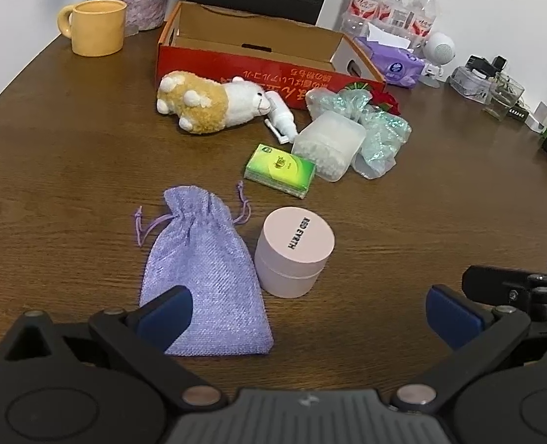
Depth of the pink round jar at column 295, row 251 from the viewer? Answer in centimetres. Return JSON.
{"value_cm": 26.3}

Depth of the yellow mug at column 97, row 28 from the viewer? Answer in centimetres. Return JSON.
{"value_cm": 47.0}

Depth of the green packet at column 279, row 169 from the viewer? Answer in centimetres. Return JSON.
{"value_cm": 37.3}

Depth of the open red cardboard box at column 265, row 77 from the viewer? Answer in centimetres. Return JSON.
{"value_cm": 47.1}

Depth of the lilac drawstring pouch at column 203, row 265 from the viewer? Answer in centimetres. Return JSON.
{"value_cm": 26.6}

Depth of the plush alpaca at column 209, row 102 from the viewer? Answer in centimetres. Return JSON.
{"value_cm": 38.2}

